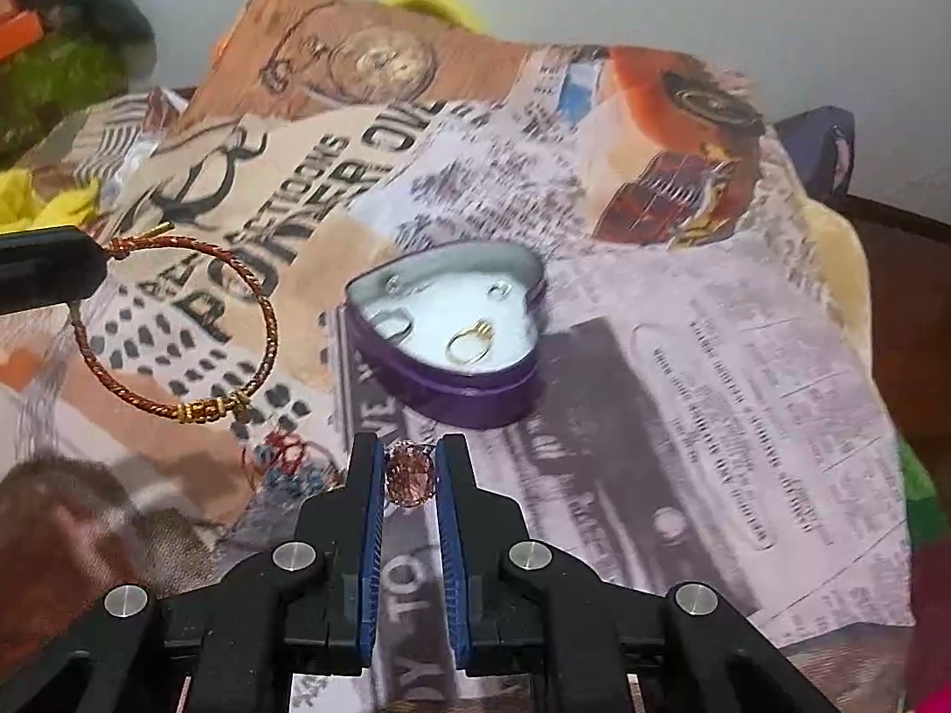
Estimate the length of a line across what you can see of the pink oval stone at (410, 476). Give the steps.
Physical span ~ 1.7 cm
Endpoints: (410, 441), (410, 507)
Span in pixels = 507 - 441 = 66 px
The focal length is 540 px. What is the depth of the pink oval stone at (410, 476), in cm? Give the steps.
Depth = focal length * physical span / span in pixels = 540 * 1.7 / 66 = 13.9 cm
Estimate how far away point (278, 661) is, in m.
0.061
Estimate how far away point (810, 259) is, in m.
0.341
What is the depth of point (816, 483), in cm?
18.2
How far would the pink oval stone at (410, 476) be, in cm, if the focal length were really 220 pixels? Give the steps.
Depth = focal length * physical span / span in pixels = 220 * 1.7 / 66 = 5.7 cm
